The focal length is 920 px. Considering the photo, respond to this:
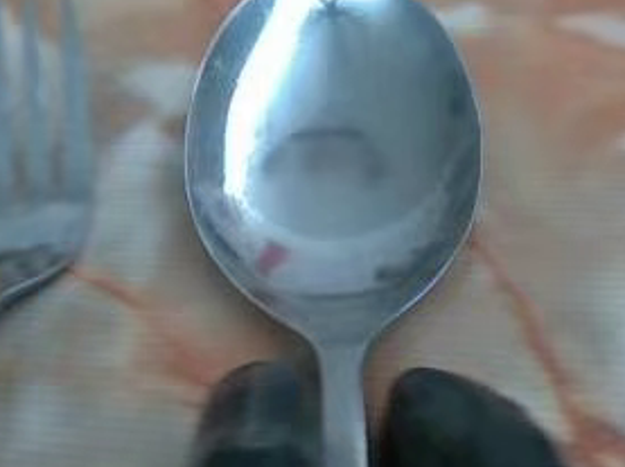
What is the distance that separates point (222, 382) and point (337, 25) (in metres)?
0.061

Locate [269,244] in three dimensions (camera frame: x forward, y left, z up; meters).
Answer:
(0.122, 0.006, -0.002)

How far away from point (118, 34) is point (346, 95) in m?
0.041

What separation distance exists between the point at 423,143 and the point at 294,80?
0.021 m

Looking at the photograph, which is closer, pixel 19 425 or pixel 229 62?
pixel 19 425

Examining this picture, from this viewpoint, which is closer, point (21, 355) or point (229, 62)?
point (21, 355)

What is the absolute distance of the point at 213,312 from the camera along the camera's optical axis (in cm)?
11.2

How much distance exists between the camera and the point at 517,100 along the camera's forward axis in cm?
13.3

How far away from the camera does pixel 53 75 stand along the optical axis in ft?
0.461

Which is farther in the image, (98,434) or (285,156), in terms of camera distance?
(285,156)

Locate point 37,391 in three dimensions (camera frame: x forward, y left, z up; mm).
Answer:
(106, 33, -19)

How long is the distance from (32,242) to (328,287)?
0.040 meters

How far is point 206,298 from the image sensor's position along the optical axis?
0.114 meters

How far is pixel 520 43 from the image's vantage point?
0.143m

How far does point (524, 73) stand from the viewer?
0.451ft

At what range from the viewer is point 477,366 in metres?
0.105

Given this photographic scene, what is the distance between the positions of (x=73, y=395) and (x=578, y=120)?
0.079 m

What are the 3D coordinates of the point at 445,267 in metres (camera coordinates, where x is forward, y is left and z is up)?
(0.117, -0.017, -0.005)

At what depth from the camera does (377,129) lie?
128 millimetres

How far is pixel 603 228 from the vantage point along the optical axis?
0.119 metres

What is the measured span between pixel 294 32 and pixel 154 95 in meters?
0.023
